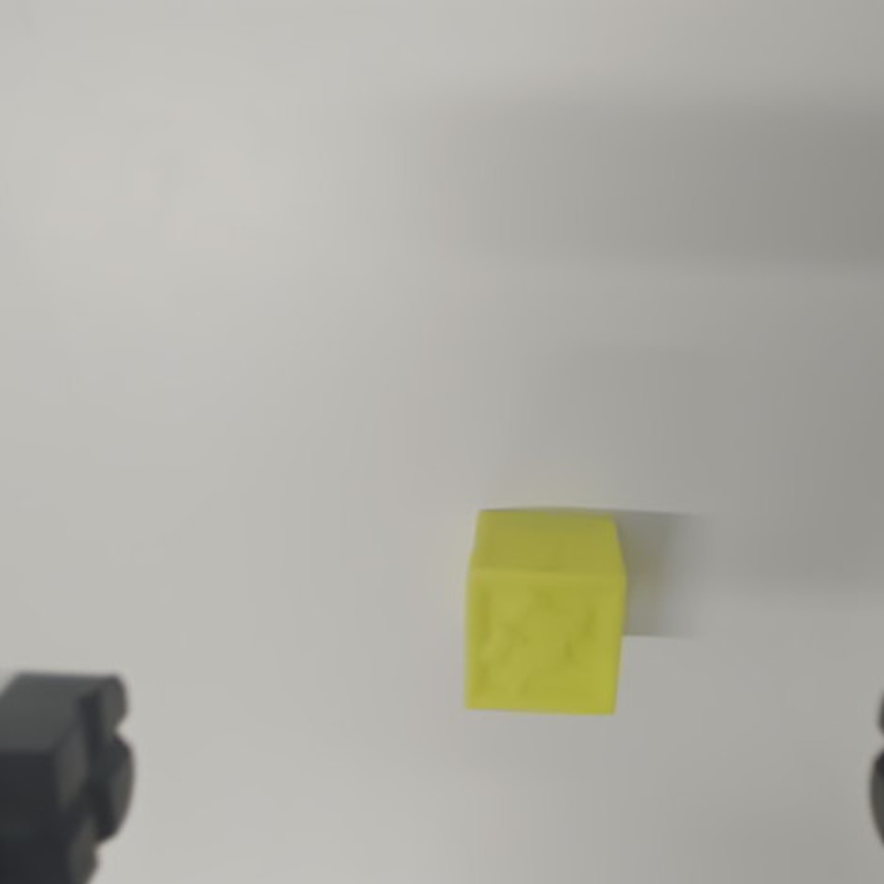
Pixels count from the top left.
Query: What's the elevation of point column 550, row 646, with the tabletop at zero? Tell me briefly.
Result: Its height is 54 mm.
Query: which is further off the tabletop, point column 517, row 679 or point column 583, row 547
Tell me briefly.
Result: Point column 517, row 679 is higher.
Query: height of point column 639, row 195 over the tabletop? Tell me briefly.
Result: It's 0 mm up.
